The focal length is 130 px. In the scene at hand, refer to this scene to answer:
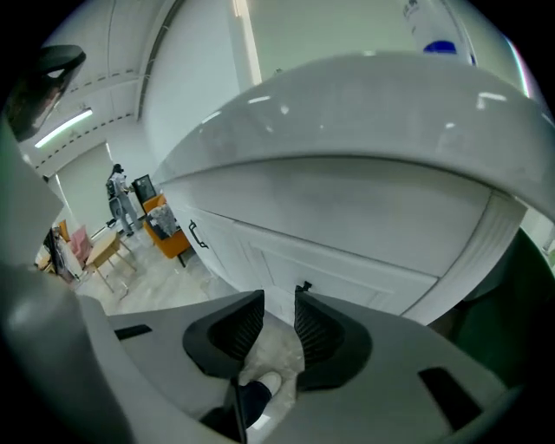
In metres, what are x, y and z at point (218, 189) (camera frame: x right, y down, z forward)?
(-0.097, -0.060, 0.197)

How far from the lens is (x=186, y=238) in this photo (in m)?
1.011

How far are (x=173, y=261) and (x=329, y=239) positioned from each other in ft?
5.043

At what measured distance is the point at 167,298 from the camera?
30.10 inches

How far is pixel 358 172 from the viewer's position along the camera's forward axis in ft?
0.261

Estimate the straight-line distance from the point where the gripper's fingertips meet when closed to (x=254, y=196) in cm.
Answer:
10.5

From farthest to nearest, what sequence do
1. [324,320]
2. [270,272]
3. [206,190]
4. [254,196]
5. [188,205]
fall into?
[188,205] > [270,272] > [206,190] > [254,196] > [324,320]

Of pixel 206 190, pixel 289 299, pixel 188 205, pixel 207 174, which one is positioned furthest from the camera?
pixel 188 205

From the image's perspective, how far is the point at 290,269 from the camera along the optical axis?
204 mm

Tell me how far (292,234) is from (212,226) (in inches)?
9.35

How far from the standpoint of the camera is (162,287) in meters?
0.849

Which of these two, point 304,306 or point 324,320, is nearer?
point 324,320

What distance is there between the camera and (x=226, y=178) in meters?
0.168

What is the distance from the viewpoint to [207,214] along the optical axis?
283mm

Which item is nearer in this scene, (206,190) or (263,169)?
(263,169)

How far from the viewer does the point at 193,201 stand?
30.1 centimetres

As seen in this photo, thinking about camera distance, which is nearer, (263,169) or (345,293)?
(263,169)

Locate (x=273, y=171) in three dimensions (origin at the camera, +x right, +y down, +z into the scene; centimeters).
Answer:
(-0.3, -5.4, 12.0)

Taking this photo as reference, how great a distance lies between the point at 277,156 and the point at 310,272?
0.154m

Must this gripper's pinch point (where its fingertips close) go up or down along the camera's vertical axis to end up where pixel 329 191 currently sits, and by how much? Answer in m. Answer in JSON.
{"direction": "up", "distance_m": 0.082}

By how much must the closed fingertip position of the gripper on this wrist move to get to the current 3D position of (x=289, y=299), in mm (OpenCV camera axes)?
(37, 127, 186)

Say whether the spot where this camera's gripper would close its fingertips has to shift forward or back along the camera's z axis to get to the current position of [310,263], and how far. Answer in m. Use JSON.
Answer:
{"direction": "forward", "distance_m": 0.058}

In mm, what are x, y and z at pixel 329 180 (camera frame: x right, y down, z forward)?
(41, -36, 96)

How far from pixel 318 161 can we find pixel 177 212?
2.217ft

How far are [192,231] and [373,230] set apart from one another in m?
0.532

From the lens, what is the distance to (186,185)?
0.278m

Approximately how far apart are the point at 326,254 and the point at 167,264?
1.545m
